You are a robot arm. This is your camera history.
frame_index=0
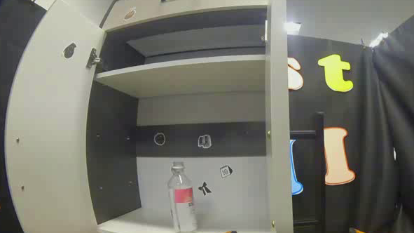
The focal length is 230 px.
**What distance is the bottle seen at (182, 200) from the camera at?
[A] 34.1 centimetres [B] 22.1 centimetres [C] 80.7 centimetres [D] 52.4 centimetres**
D

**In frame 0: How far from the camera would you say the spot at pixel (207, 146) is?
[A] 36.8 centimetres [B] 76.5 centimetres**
B

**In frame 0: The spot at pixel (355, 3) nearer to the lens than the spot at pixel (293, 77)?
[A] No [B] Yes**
A

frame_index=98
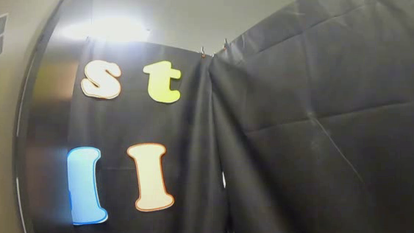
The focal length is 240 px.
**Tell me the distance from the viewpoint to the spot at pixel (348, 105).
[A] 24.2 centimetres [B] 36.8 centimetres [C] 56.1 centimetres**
C

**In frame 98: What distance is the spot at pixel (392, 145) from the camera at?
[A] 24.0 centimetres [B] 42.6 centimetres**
B

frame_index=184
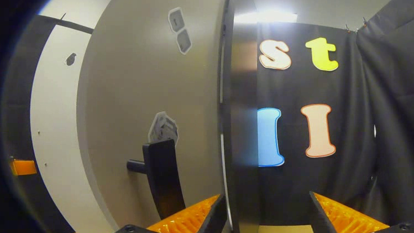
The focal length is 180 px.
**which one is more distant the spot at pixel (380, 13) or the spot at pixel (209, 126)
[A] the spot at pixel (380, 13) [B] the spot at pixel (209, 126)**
A

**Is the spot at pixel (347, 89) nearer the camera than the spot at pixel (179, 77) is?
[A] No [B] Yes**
A

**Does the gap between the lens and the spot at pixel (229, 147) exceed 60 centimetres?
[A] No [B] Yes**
A

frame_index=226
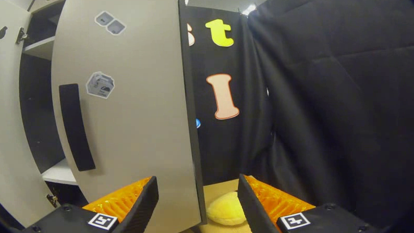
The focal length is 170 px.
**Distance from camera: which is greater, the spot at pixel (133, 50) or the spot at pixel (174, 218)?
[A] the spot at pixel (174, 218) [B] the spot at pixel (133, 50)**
A

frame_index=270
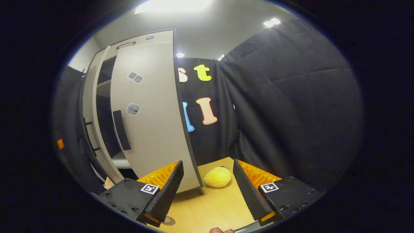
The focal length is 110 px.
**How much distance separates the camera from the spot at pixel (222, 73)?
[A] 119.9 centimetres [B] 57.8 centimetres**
A

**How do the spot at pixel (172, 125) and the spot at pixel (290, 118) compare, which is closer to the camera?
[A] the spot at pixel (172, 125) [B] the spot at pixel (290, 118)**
A

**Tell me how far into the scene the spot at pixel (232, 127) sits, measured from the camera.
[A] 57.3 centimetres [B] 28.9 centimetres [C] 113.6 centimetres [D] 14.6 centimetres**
C

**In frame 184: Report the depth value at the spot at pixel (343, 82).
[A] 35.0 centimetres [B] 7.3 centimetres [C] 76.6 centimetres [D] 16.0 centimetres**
C

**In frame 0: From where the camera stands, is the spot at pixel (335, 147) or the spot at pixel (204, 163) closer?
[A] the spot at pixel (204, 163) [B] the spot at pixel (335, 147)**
A

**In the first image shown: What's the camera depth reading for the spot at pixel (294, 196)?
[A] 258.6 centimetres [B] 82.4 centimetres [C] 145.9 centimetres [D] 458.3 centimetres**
B

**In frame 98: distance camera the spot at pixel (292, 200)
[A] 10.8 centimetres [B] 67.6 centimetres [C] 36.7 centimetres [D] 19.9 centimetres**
B

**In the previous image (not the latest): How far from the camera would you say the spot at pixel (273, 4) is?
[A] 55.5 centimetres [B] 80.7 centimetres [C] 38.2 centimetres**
B

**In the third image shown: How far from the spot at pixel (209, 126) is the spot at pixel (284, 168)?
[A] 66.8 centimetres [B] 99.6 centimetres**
A

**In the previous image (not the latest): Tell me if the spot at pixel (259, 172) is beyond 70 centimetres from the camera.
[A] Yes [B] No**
A

